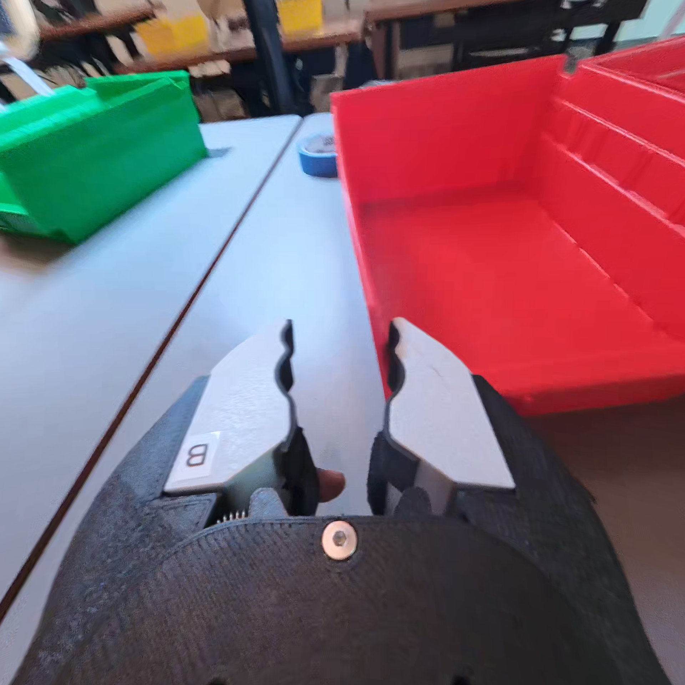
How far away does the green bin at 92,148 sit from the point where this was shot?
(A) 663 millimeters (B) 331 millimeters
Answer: B
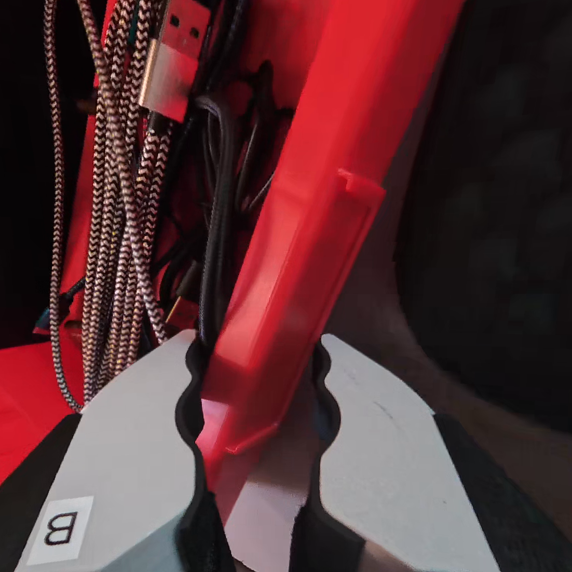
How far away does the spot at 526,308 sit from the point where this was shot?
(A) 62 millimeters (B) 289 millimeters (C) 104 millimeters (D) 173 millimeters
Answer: C
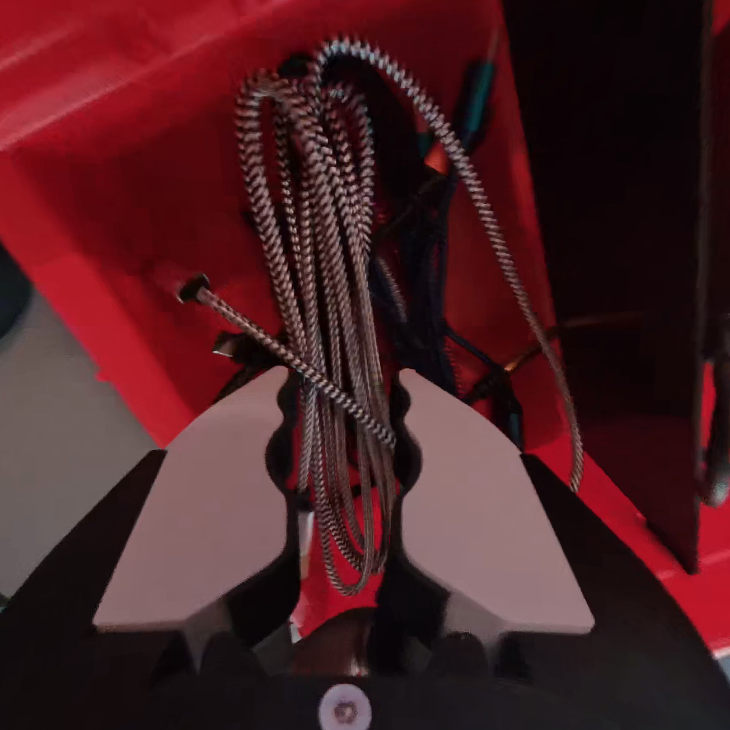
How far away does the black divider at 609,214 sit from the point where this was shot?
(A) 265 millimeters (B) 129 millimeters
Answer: B
